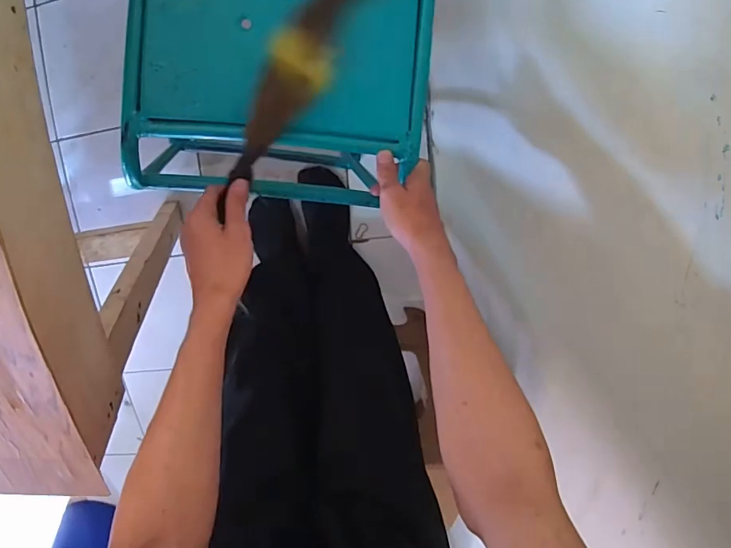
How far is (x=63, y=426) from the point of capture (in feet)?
1.120

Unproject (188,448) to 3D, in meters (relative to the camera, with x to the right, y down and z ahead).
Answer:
(-0.138, 0.138, 0.354)

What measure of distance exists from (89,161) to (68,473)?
72.5 cm

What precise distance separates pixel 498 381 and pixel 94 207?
896mm

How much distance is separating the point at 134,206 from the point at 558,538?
938mm

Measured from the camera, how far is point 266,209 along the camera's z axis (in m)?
0.988

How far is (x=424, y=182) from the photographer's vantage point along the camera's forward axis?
53.2 centimetres

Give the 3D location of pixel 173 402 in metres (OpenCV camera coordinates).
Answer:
(-0.159, 0.107, 0.377)

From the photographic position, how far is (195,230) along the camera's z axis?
18.13 inches

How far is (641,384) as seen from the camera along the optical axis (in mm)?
426

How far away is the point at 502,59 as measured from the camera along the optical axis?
0.622m

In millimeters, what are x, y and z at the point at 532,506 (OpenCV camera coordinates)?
(114, 148, 282)

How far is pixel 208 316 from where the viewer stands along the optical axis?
1.392 feet

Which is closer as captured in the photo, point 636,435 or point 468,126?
point 636,435

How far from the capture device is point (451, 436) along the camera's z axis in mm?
363

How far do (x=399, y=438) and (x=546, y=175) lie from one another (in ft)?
1.239

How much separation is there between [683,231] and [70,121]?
1014mm

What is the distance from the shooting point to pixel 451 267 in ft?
1.499

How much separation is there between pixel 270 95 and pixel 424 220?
0.200 meters
